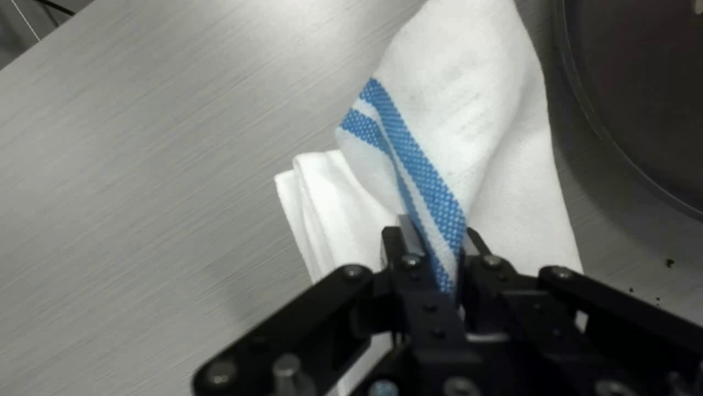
Is the camera closer to the spot at (86, 289) than to the white towel at (473, 99)?
nope

How far do you reckon the spot at (89, 275) is from the white towel at (473, 99)?
approximately 35 cm

Please tell me the depth of the spot at (186, 265) as seen from the camera.
approximately 34 cm

Say the depth of the spot at (191, 212).
approximately 33 cm

how far away is the spot at (44, 268) from the spot at (86, 289)
approximately 4 cm

The spot at (186, 265) from the spot at (191, 212), distance?
approximately 5 cm

Which has the larger distance to the camera, the spot at (533, 155) or the spot at (44, 268)?
the spot at (44, 268)

